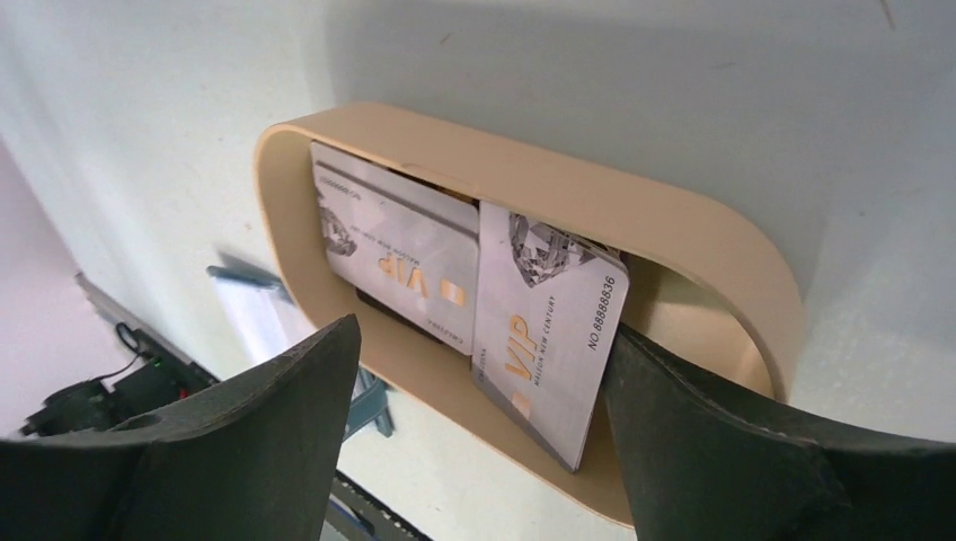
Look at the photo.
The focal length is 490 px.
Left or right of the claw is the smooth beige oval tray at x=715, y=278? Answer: Right
